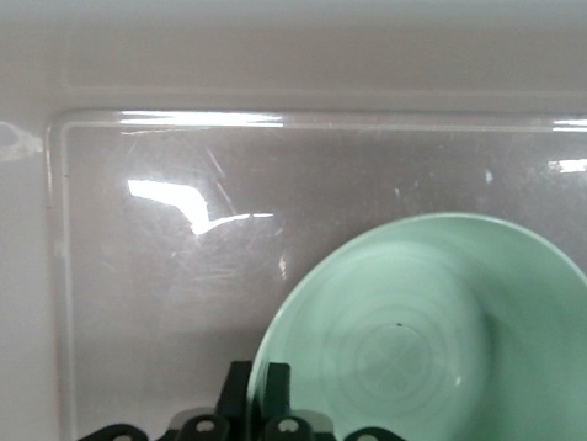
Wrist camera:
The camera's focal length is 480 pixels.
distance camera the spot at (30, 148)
17.7 centimeters
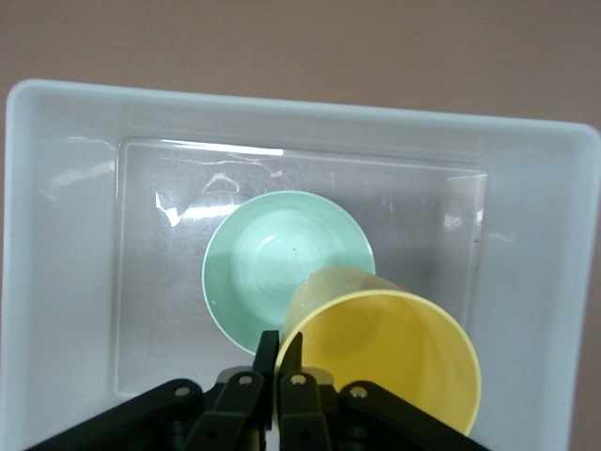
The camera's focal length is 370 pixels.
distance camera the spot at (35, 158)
20.2 centimeters
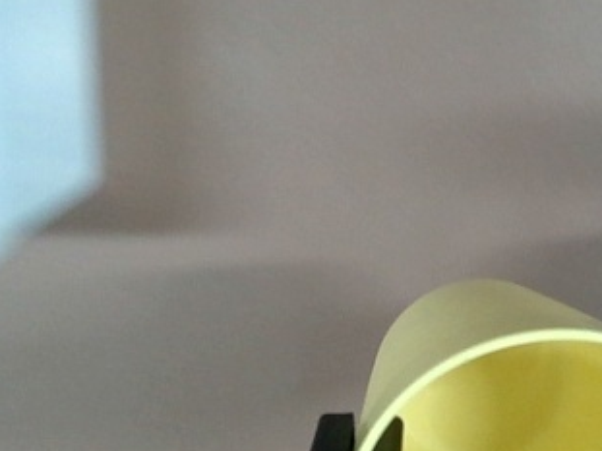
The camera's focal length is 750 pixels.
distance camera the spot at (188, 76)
28.9 centimeters
